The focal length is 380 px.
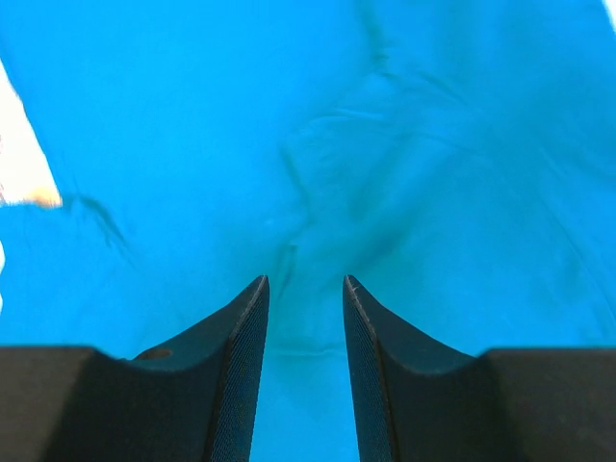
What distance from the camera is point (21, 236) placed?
0.259 meters

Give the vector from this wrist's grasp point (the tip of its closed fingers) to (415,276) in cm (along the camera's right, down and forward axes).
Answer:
(6.1, 0.4, 6.3)

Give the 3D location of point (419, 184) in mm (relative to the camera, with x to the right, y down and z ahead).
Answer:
(60, -28, 204)

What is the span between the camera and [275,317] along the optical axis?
9.21 inches

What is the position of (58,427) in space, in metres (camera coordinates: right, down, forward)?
(-0.021, 0.016, 0.031)

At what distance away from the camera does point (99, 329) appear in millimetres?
259

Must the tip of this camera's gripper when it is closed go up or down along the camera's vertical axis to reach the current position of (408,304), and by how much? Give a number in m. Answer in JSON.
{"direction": "down", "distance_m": 0.020}

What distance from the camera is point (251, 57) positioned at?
0.217 meters

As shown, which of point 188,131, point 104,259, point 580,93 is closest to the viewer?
point 580,93

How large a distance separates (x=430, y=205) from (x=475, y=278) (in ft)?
0.155

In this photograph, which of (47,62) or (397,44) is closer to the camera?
(397,44)

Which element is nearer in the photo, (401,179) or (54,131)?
(401,179)

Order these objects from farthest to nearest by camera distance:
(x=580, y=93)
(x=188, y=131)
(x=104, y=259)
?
(x=104, y=259), (x=188, y=131), (x=580, y=93)

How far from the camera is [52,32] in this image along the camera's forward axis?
23.8cm

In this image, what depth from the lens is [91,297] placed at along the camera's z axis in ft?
0.842

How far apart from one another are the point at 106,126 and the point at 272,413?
213 mm

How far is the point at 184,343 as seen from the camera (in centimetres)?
8.1

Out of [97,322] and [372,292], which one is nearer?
[372,292]

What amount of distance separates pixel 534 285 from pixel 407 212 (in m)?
0.078

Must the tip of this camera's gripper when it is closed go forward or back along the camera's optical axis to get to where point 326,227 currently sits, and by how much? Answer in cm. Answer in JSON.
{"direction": "forward", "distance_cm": 7.2}

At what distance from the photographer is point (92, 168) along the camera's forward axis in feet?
0.802

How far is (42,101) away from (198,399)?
0.271 m

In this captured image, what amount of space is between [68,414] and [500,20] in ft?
0.739

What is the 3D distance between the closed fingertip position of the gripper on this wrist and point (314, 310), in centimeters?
8.4

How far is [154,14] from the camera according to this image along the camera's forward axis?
22.4 cm

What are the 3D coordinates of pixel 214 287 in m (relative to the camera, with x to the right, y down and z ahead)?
(-0.060, 0.033, 0.239)

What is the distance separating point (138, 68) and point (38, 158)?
9.4 centimetres
